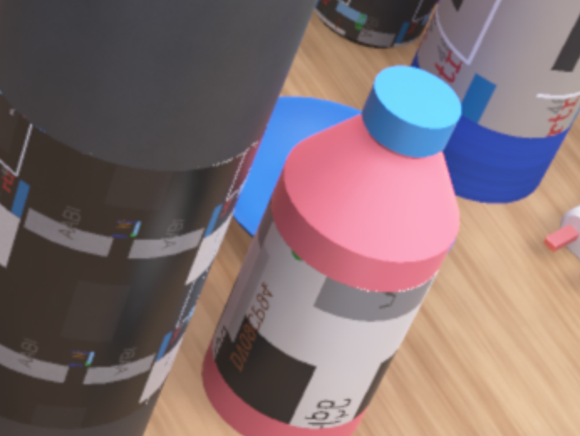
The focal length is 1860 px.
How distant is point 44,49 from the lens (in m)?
0.51

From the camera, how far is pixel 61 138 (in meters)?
0.52

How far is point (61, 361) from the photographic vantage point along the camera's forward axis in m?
0.58

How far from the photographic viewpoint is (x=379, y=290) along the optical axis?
621 mm

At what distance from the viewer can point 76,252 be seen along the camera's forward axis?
21.45 inches

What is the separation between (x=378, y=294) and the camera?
0.62 metres

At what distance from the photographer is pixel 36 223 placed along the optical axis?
1.778 feet

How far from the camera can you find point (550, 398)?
0.74 metres
